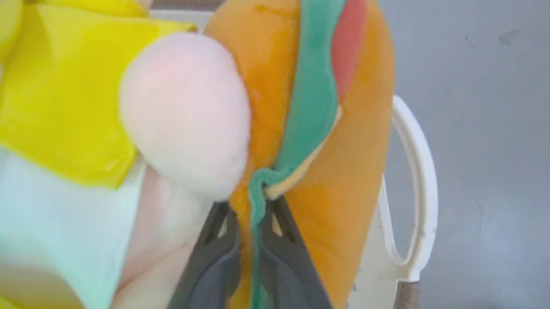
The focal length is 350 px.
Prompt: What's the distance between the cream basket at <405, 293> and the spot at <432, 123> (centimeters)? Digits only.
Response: 25.0

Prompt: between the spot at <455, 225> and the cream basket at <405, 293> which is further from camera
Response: spot at <455, 225>

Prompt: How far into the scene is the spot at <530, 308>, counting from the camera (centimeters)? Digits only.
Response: 39.0

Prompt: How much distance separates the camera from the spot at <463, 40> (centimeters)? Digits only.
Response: 43.1

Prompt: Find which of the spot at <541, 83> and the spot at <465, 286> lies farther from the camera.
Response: spot at <541, 83>

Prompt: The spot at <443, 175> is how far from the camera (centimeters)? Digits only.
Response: 39.6

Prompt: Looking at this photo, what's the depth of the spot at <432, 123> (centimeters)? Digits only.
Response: 40.4

